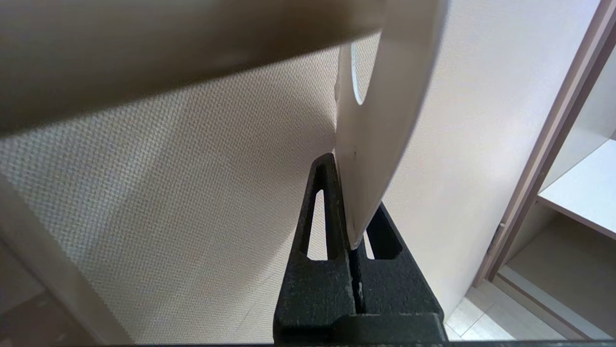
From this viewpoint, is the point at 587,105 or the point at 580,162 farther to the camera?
the point at 580,162

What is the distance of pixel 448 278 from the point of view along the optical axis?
74.4cm

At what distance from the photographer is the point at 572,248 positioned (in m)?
1.091

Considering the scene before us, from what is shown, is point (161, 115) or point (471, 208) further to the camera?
point (471, 208)

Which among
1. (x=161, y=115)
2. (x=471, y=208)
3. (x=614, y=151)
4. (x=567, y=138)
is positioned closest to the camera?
(x=161, y=115)

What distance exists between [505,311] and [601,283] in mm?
319

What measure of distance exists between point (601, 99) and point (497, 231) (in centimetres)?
42.0

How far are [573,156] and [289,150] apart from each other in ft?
3.356

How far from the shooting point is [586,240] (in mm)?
1111

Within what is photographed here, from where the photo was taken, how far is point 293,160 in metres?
0.218

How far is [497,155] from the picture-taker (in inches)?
22.72

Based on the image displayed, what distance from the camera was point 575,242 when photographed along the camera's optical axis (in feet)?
3.641

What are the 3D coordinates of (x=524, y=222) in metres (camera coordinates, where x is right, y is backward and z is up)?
(0.638, -0.906, -0.145)

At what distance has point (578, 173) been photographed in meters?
0.922

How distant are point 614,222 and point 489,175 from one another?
0.486 meters

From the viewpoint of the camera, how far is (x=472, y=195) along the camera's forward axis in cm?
57.9

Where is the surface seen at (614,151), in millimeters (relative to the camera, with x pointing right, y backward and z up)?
(991, -992, 71)
